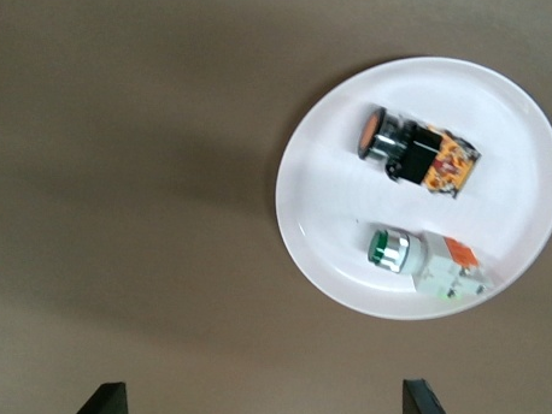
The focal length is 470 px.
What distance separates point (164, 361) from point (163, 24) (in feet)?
0.885

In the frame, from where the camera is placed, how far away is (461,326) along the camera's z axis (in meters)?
0.356

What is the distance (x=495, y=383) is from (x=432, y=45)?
0.908 feet

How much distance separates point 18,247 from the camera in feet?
1.210

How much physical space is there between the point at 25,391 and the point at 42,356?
0.168 feet

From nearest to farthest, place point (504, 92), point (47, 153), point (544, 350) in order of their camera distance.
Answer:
point (504, 92)
point (47, 153)
point (544, 350)

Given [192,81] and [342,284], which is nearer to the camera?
[192,81]

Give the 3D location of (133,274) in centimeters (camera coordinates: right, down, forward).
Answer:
(-11.1, 5.4, 36.8)

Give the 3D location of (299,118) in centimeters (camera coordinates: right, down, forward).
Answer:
(1.6, -5.8, 30.6)

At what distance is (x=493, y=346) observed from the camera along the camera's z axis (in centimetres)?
36.0

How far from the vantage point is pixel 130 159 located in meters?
0.330

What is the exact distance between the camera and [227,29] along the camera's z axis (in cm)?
28.9

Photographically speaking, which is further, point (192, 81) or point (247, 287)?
point (247, 287)

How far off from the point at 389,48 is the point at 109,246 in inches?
9.67

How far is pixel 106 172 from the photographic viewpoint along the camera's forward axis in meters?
0.336

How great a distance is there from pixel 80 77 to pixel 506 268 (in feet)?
1.045

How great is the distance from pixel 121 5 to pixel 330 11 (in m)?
0.128

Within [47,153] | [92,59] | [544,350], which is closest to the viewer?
[92,59]

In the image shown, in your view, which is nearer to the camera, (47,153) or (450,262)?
(450,262)

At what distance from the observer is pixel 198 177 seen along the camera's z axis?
330 millimetres

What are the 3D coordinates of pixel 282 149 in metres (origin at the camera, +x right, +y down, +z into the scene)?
(0.005, -0.038, 0.316)

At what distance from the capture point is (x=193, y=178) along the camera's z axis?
330 mm

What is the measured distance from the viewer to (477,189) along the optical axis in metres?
0.310
